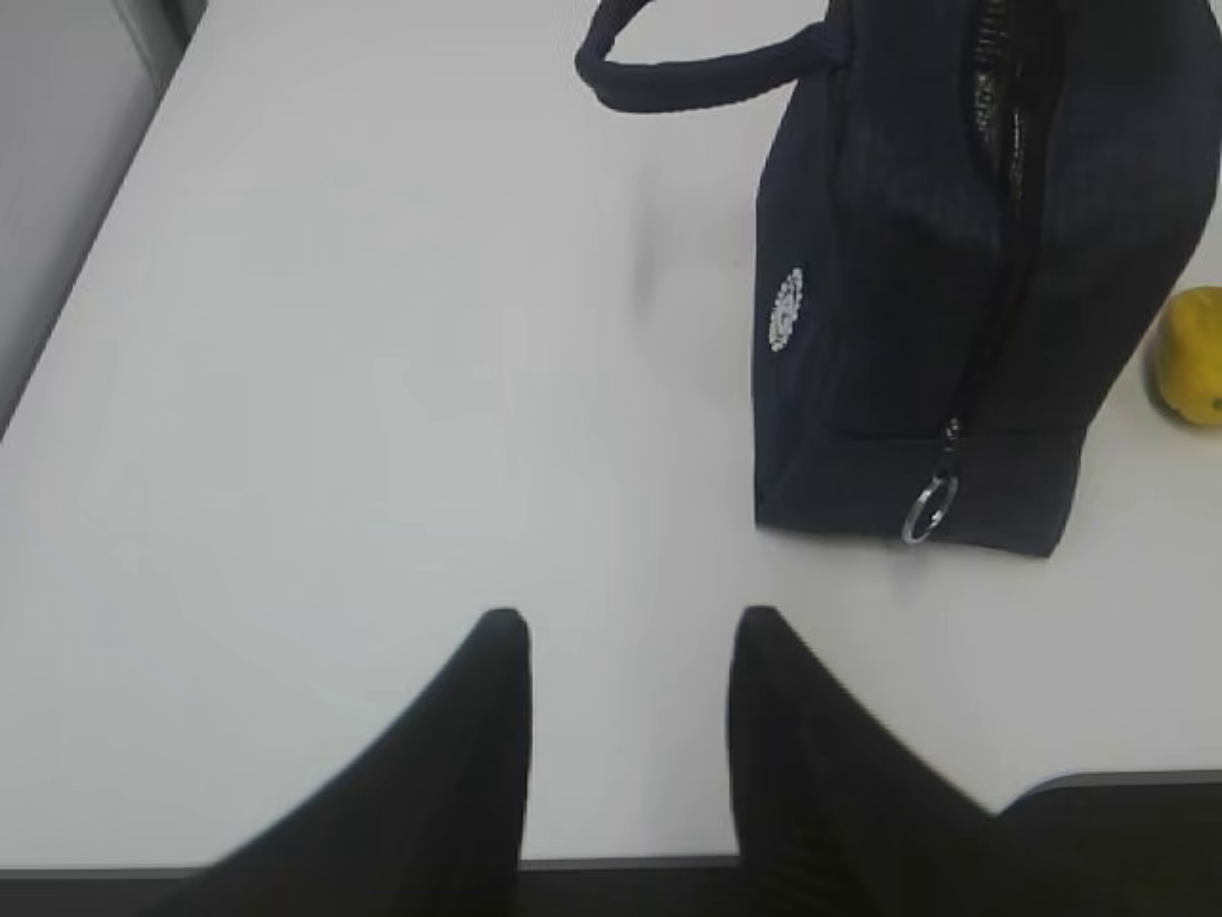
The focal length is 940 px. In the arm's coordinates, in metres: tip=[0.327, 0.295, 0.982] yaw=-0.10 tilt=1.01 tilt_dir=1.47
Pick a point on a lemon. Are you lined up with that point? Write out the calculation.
Lemon: at (1194, 352)
Going straight down, the gripper lands: below the image
Gap right in the image ≈ 0.255 m
Gap up in the image ≈ 0.237 m
Image right, in the arm's axes = (cos(yaw), sin(yaw)) = (cos(-0.10), sin(-0.10)) = (0.995, -0.100)
Image up, in the arm's axes = (-sin(yaw), cos(yaw)) = (0.100, 0.995)
Move = gap right × image right + gap up × image up = 0.255 × (0.995, -0.100) + 0.237 × (0.100, 0.995) = (0.277, 0.210) m
Target = tip + move = (0.327, 0.295) + (0.277, 0.210) = (0.604, 0.505) m
Length of the move = √(0.277² + 0.210²) = 0.348 m
Lined up (within 0.02 m)? 0.348 ≥ 0.02, so no
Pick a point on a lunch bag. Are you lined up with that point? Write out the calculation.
Lunch bag: at (898, 287)
Going straight down, the gripper lands: below the image
Gap right in the image ≈ 0.089 m
Gap up in the image ≈ 0.175 m
Image right, in the arm's axes = (cos(yaw), sin(yaw)) = (cos(-0.10), sin(-0.10)) = (0.995, -0.100)
Image up, in the arm's axes = (-sin(yaw), cos(yaw)) = (0.100, 0.995)
Move = gap right × image right + gap up × image up = 0.089 × (0.995, -0.100) + 0.175 × (0.100, 0.995) = (0.106, 0.165) m
Target = tip + move = (0.327, 0.295) + (0.106, 0.165) = (0.433, 0.460) m
Length of the move = √(0.106² + 0.165²) = 0.196 m
Lined up (within 0.02 m)? 0.196 ≥ 0.02, so no
